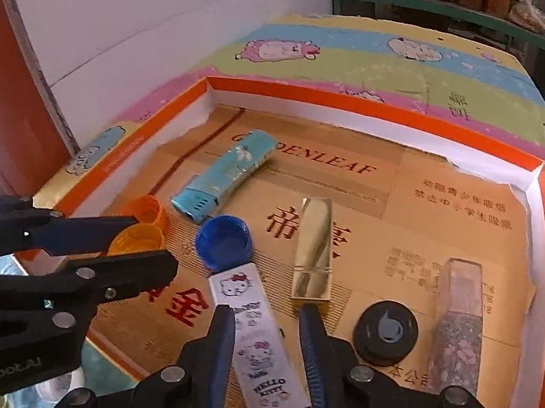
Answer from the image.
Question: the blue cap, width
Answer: Approximately 30 millimetres.

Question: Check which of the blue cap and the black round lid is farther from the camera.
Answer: The blue cap, it's more distant.

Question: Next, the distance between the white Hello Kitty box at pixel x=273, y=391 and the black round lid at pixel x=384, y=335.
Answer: Around 53 millimetres, point to point.

